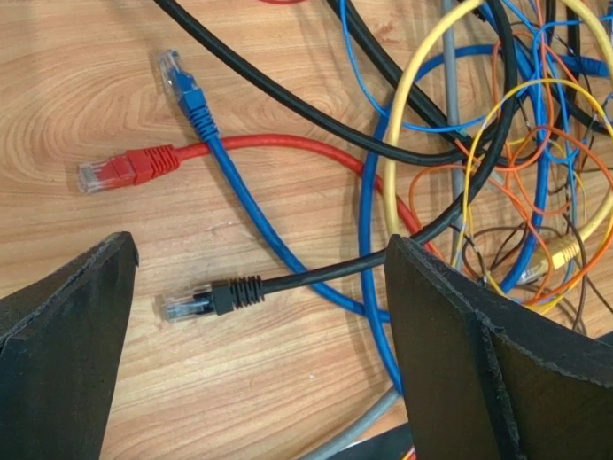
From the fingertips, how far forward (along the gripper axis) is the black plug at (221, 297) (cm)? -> ~3.8 cm
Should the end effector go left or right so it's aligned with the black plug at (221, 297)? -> left
